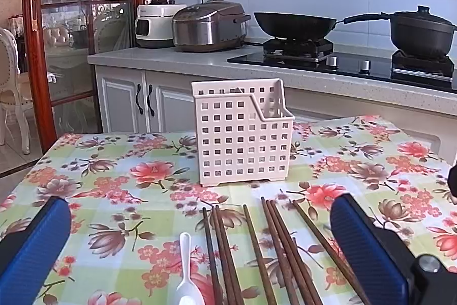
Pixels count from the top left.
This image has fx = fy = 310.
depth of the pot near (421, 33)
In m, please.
Roughly 0.747 m.
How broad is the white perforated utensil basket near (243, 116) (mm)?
It measures about 143 mm.
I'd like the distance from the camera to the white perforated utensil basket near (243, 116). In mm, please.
About 446 mm.
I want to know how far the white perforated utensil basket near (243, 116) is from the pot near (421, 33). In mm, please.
Close to 706 mm.
